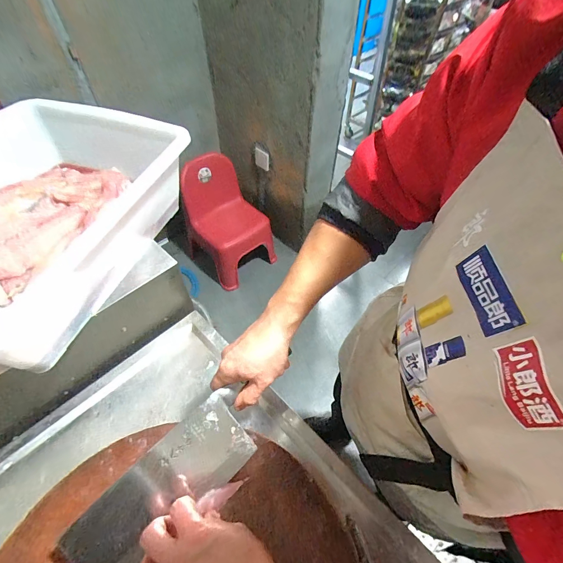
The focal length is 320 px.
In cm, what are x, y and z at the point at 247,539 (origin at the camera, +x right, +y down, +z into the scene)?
(-3.1, 23.9, 29.2)

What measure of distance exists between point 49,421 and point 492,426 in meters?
0.609

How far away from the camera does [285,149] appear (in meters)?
1.358

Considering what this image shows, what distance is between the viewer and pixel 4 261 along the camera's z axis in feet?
1.504

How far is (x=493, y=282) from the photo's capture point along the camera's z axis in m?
0.207

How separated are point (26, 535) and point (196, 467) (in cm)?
19.4

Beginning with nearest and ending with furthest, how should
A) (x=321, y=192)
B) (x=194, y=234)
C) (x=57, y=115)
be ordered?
(x=57, y=115) → (x=321, y=192) → (x=194, y=234)

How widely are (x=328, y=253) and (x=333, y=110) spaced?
43.44 inches

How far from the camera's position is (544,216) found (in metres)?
0.176

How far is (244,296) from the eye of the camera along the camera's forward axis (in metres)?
1.683

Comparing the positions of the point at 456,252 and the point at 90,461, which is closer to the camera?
the point at 456,252

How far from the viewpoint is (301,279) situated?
38.6 cm

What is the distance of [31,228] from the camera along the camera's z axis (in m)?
0.502

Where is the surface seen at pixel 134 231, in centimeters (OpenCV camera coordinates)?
(-23.6, -8.0, 50.7)

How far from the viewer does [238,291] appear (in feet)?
5.589

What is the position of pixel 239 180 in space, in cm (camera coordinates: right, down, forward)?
(-21.4, -51.9, 162.1)

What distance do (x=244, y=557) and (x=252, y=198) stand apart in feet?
5.082

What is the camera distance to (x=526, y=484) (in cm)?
17.5

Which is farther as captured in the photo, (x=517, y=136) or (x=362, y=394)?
(x=362, y=394)

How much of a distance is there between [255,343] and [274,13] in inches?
37.70

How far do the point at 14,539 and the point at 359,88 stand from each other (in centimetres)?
293.1

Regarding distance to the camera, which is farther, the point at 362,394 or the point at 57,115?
the point at 57,115

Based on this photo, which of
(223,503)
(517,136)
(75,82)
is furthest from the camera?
(75,82)
